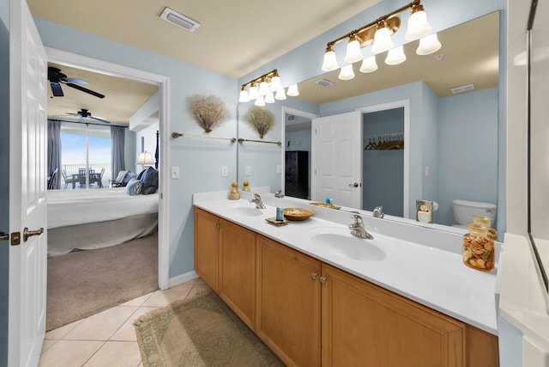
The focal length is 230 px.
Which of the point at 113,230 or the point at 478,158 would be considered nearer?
the point at 478,158

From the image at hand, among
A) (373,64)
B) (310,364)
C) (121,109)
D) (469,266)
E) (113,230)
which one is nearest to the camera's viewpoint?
(469,266)

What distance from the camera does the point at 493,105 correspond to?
102 centimetres

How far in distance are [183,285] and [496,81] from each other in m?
2.75

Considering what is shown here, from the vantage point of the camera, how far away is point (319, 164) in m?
1.79

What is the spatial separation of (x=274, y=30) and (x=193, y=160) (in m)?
1.40

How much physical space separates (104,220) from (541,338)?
4.15 m

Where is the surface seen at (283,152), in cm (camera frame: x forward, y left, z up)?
(213, -8, 29)

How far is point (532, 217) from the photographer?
49 cm

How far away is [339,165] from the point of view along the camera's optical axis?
165cm

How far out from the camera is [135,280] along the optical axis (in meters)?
2.37

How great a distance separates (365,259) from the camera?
4.10 ft

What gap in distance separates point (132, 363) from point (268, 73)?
2446 millimetres

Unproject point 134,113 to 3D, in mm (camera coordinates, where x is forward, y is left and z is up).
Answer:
(5398, 3347, 1658)

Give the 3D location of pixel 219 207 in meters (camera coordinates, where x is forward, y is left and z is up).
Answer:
(2.14, 0.52, -0.23)

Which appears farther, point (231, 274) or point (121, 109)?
point (121, 109)

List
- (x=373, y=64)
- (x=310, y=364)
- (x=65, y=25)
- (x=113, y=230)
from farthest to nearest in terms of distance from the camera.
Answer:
(x=113, y=230) → (x=65, y=25) → (x=373, y=64) → (x=310, y=364)

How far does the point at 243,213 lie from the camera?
223 centimetres

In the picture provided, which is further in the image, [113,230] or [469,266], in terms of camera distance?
[113,230]

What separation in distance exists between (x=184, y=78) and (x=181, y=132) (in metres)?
0.55

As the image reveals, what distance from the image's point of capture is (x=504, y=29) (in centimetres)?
100

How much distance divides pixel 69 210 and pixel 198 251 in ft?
7.13

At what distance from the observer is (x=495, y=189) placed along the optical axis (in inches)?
40.4
